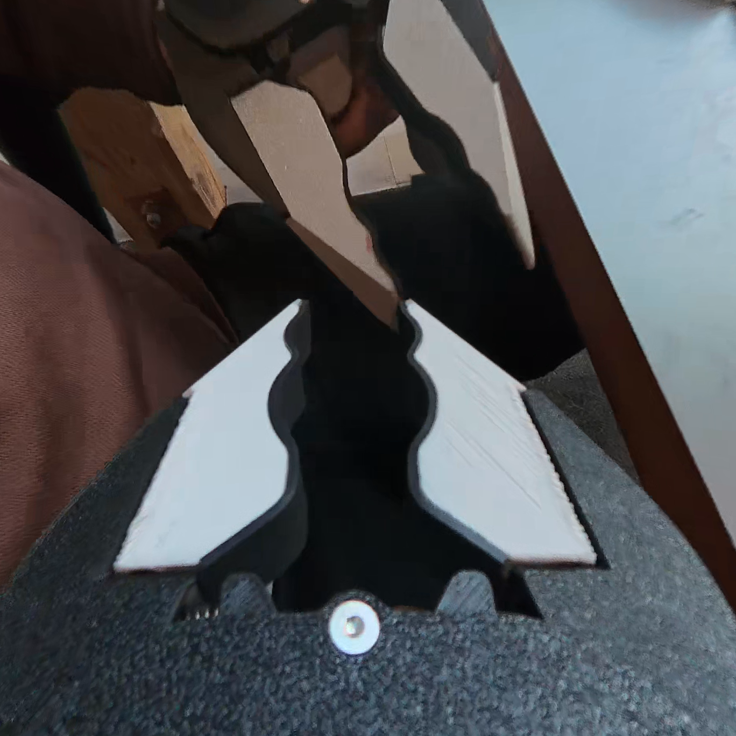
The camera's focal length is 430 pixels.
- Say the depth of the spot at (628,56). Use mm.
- 186 millimeters
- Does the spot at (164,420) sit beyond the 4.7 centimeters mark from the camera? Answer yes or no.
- yes
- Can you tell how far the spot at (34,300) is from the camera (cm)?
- 15.1 centimeters
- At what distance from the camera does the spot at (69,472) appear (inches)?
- 5.5 inches
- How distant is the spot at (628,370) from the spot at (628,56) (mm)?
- 144 millimeters
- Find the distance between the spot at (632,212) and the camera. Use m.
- 0.159 meters
